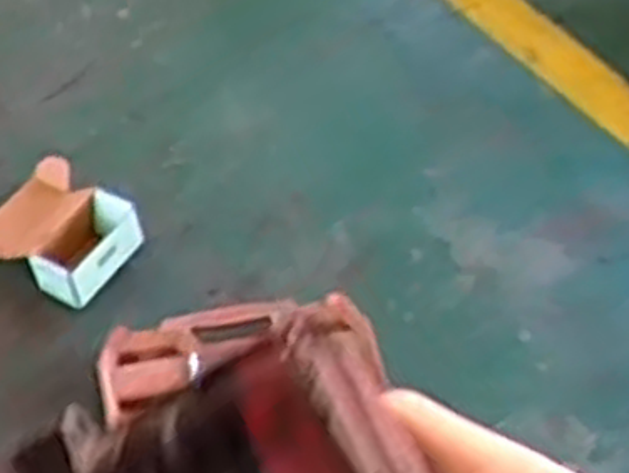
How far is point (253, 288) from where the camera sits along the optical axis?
5.621ft

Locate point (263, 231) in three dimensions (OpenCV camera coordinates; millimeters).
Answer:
(-81, -8, 1794)

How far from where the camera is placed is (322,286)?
68.04 inches

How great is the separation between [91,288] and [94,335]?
0.070 metres

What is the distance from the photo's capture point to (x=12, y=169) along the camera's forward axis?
5.888 feet

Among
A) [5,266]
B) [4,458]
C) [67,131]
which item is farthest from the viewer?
[67,131]

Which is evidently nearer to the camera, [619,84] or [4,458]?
[4,458]

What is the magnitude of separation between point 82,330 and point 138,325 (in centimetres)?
8.5

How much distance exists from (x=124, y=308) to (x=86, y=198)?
17.5cm

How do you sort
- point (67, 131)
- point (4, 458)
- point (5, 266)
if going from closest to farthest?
point (4, 458) < point (5, 266) < point (67, 131)

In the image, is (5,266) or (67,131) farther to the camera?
(67,131)

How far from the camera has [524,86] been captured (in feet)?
6.682

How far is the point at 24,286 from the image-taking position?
5.250 ft

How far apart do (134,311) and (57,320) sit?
0.387ft

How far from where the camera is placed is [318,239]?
5.806ft

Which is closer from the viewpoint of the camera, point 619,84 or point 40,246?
point 40,246

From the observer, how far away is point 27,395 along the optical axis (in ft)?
5.190

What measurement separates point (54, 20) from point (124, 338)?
62.6 cm

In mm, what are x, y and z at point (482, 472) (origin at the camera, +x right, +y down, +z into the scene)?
(42, 60, 294)

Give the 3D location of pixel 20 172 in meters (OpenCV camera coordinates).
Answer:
(-0.474, -0.103, 1.797)

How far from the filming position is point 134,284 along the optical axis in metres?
1.704

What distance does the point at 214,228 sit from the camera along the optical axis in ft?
5.813

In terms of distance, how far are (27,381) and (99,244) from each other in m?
0.230
